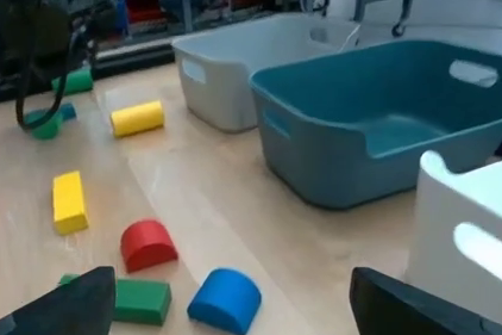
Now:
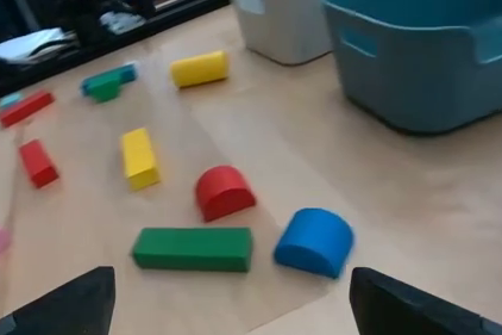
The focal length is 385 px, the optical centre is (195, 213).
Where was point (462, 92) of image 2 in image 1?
[357, 178]
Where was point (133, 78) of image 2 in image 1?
[73, 120]
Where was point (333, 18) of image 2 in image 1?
[258, 99]
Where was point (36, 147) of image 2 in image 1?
out of view
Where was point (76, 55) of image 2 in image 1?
[17, 89]
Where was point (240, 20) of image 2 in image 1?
[183, 82]
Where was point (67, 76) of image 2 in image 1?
[5, 107]
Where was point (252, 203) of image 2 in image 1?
[174, 258]
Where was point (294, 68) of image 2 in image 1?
[227, 135]
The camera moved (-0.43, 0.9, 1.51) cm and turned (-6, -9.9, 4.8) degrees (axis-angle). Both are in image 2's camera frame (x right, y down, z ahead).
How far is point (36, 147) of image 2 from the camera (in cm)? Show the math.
In image 1: out of view, so can't triangulate
Depth by eye ≈ 39.4 cm
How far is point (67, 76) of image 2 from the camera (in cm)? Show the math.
In image 1: (5, 107)
Lens distortion: small
Without the rotation = (5, 107) rotated by (6, 9.9, -4.8) degrees = (68, 84)
Shift in y = 84 - 76 = 8 px, too small to triangulate
Depth by eye ≈ 59.3 cm
